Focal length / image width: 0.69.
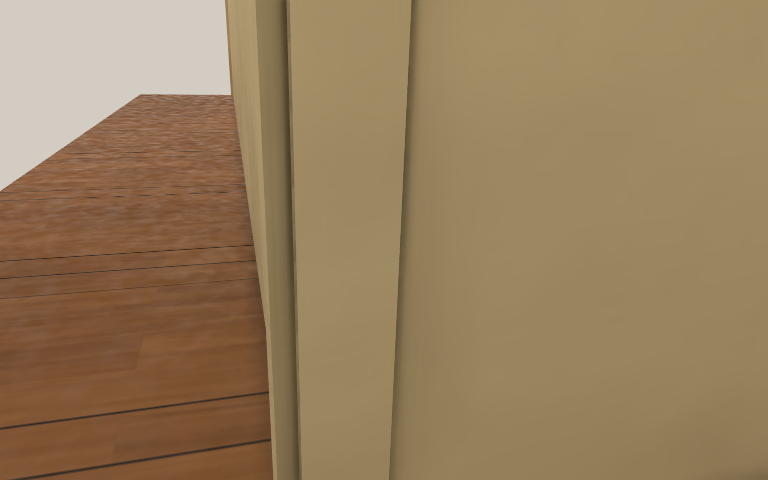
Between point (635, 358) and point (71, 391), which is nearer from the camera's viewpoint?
point (635, 358)

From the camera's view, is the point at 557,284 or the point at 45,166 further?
the point at 45,166

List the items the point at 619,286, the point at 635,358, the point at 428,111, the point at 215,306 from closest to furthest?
1. the point at 428,111
2. the point at 619,286
3. the point at 635,358
4. the point at 215,306

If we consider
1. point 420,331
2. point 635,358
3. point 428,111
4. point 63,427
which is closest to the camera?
point 428,111

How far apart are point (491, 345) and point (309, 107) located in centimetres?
27.8

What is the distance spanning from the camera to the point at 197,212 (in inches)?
66.57

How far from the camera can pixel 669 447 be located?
0.62 meters

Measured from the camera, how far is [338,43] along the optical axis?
13.80 inches

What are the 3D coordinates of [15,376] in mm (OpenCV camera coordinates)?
(-595, 220, 862)

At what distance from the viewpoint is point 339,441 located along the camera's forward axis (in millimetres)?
464

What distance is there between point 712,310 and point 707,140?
19.0 centimetres

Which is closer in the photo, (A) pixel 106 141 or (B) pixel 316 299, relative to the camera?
(B) pixel 316 299

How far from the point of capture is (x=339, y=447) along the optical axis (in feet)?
1.53

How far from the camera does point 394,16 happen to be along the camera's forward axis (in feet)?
1.16

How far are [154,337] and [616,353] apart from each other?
798mm

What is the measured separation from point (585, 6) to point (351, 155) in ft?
0.71

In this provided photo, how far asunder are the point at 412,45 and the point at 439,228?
0.474 feet

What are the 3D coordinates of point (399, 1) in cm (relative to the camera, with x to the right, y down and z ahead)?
(1.0, -15.7, 35.2)

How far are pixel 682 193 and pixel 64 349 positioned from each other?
3.212ft

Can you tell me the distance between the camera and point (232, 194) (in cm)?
189.7

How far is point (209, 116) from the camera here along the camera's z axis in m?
3.70

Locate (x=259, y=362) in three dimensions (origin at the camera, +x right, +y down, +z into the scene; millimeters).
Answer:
(-215, 212, 923)

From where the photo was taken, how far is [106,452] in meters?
0.71
